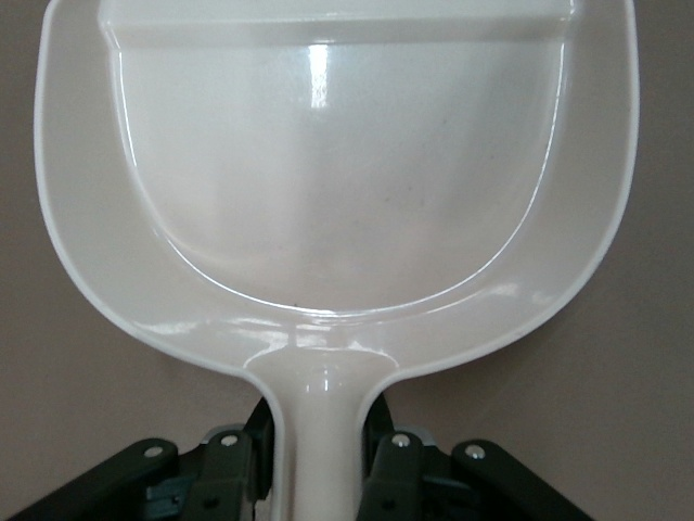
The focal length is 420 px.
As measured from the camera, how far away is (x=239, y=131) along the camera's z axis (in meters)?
0.201

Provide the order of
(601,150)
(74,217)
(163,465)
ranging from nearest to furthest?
1. (163,465)
2. (74,217)
3. (601,150)

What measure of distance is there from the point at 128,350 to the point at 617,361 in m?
0.230

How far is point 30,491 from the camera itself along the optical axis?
19.8cm

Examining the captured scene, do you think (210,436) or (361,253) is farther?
(361,253)

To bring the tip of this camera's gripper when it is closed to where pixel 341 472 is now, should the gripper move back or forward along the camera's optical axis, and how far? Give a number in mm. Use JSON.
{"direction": "back", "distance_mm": 34}

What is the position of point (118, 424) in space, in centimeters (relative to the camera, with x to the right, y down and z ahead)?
(-11.0, 7.6, 19.8)

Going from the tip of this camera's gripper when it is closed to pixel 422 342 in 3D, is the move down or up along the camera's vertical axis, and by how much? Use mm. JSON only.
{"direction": "up", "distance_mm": 33}

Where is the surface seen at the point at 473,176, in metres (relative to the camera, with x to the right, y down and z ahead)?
(0.058, -0.042, 0.199)

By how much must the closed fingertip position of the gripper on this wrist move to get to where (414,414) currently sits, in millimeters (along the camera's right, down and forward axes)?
(40, 7, 30)

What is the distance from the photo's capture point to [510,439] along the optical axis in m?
0.193

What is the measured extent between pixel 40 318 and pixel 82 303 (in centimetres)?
2.2

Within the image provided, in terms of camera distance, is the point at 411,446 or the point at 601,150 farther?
the point at 601,150

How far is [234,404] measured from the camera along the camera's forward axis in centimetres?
19.8

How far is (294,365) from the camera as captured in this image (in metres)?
0.154

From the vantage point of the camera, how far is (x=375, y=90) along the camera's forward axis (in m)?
0.201

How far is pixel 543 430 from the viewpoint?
0.633ft

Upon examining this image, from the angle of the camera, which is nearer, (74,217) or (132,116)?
(74,217)

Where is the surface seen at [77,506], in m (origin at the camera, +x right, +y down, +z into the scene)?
(-0.059, 0.052, 0.090)

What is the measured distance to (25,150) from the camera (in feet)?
0.675

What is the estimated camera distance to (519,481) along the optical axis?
0.324 ft

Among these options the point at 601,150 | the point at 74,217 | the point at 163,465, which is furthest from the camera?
the point at 601,150

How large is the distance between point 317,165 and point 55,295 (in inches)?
5.57

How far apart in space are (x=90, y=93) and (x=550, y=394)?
252 mm

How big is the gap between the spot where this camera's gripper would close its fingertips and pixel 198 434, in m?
0.072

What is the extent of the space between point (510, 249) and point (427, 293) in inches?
1.69

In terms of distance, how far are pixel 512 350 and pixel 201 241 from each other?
15.5 centimetres
